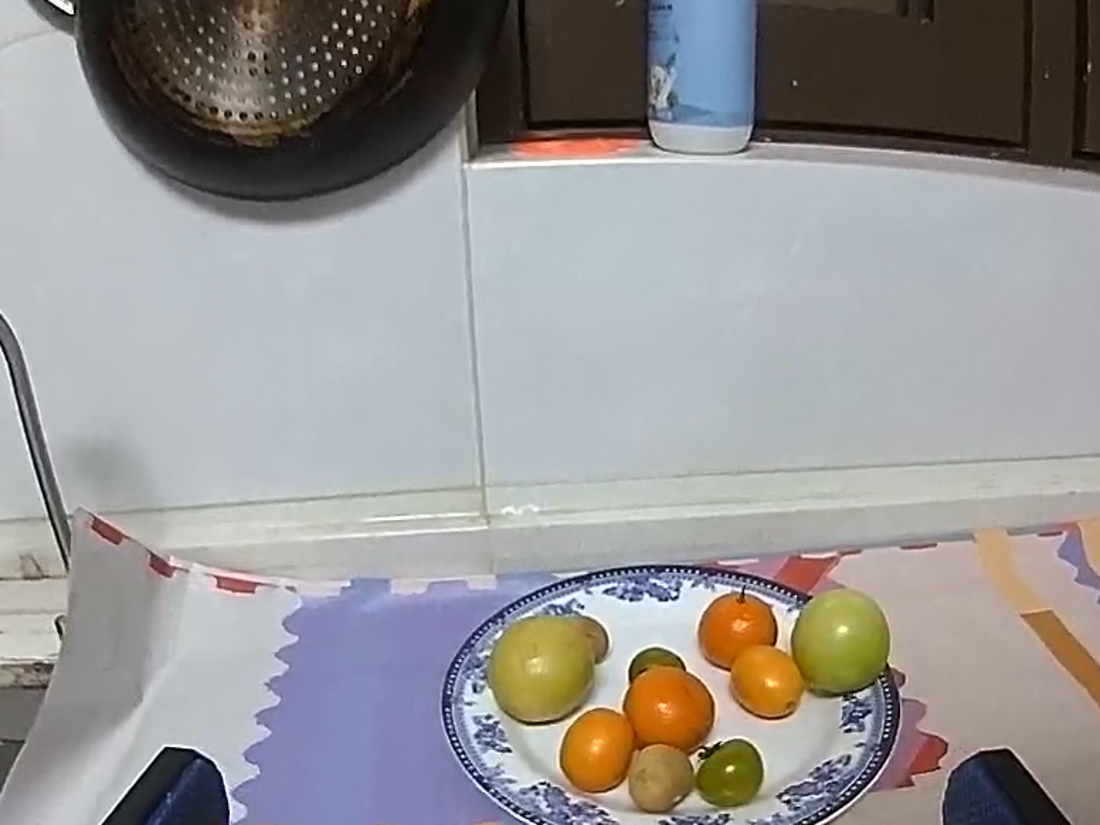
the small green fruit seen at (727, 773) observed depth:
34.6 centimeters
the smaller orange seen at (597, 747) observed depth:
35.5 centimeters
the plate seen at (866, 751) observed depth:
36.3 centimeters
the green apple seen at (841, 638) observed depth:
39.3 centimeters
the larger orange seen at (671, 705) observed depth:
36.7 centimeters
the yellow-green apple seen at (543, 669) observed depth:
38.5 centimeters
